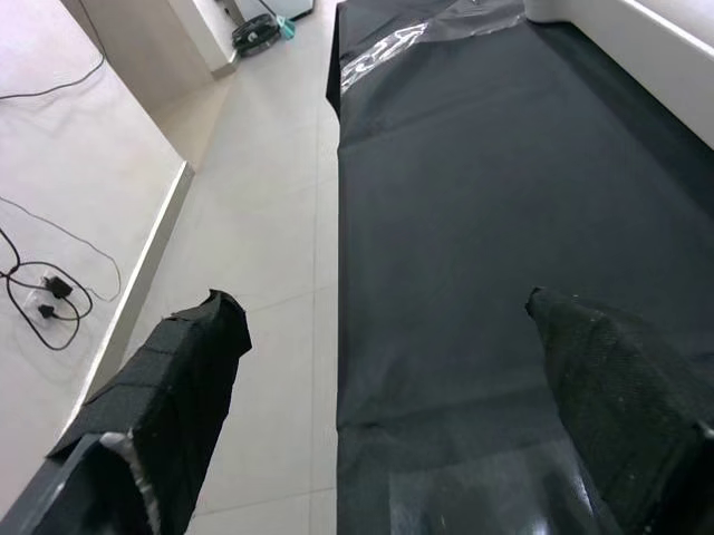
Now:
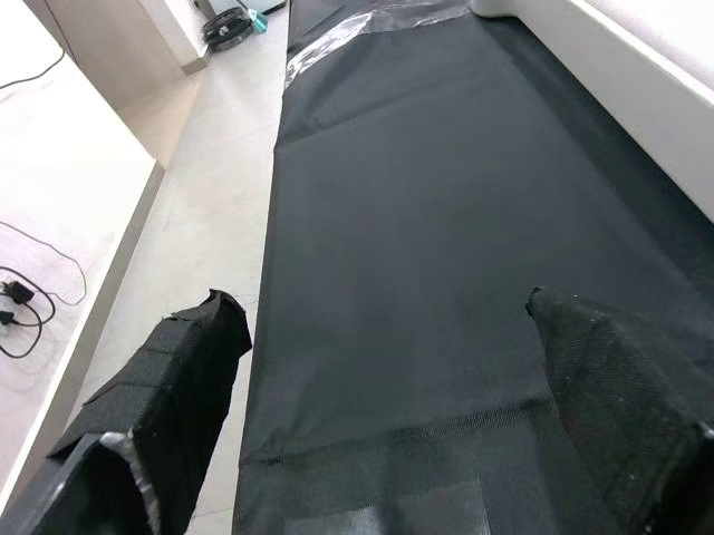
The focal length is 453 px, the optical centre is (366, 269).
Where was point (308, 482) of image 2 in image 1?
[405, 442]
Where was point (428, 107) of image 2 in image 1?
[491, 111]
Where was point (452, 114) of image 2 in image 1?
[515, 117]
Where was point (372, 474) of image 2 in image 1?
[465, 435]
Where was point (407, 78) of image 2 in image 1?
[467, 84]
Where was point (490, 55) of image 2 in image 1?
[548, 62]
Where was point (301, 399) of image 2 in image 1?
[391, 371]
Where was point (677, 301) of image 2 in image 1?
out of view
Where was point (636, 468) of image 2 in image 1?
on the gripper
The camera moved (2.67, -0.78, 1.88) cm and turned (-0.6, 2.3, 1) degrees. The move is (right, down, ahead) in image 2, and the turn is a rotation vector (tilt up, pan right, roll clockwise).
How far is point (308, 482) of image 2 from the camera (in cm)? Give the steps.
Same point in image 1: (405, 442)
Lens distortion: small
Without the rotation = (405, 442) rotated by (0.6, -2.3, -1) degrees = (390, 436)
Shift in x = 390 - 308 = 82 px
Pixels from centre = 390 - 366 = 24 px
Depth = (focal length * move right - pixels from centre * move ahead) / shift = (453 * 2.67 - 24 * 1.88) / 82 = (1209.51 - 45.12) / 82 = 1164.39 / 82 = 14.2 cm
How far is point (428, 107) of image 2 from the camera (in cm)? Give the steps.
Same point in image 1: (491, 111)
Lens distortion: small
Without the rotation = (491, 111) rotated by (0.6, -2.3, -1) degrees = (469, 105)
Shift in x = 469 - 428 = 41 px
Pixels from centre = 469 - 366 = 103 px
Depth = (focal length * move right - pixels from centre * move ahead) / shift = (453 * 2.67 - 103 * 1.88) / 41 = (1209.51 - 193.64) / 41 = 1015.87 / 41 = 24.8 cm
